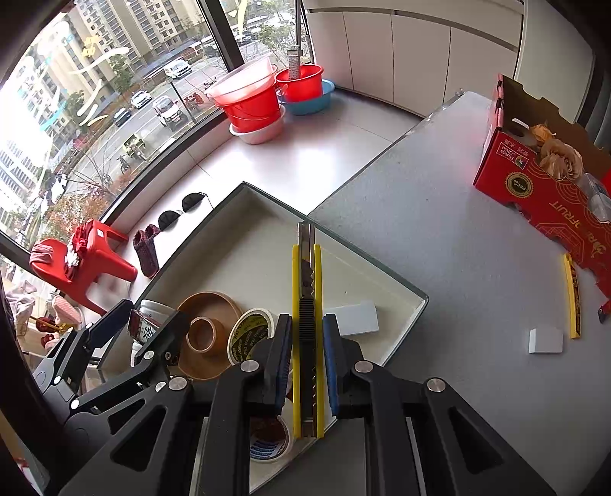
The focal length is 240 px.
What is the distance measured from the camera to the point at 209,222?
0.735ft

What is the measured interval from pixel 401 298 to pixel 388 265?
35 mm

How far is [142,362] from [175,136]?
1483 millimetres

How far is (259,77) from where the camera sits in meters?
0.826

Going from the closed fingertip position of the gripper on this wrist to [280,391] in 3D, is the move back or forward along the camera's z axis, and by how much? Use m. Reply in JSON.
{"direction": "back", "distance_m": 0.057}

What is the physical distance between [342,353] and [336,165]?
1.021m

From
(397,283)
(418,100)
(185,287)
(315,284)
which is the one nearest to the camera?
(315,284)

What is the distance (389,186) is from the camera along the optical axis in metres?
0.235

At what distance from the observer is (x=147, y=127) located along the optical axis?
3.309 ft

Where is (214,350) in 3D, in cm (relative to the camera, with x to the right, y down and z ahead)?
(-8.0, 7.6, 17.7)

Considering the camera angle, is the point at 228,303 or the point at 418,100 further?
the point at 418,100

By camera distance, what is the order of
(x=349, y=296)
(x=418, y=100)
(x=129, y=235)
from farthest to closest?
(x=129, y=235) > (x=418, y=100) > (x=349, y=296)

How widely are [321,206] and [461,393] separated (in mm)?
224

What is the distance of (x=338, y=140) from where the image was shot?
1.058 metres

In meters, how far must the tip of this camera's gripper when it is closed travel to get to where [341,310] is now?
0.053

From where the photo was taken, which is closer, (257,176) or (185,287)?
(185,287)

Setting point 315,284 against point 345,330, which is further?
point 345,330

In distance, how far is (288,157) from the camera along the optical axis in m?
1.070

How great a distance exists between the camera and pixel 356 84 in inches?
43.21

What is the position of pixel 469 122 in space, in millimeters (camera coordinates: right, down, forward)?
(259, -222, 263)

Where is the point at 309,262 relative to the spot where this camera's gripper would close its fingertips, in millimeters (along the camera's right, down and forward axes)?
(0, -35, 2)

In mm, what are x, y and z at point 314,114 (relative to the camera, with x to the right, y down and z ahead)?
(33, -861, 1197)

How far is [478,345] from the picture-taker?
15.4 centimetres

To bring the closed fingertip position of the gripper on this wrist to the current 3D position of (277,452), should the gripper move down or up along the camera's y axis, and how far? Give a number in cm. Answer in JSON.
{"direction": "down", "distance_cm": 9.5}

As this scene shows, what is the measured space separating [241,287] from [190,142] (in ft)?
4.271

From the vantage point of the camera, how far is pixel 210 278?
0.740ft

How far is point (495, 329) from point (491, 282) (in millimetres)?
46
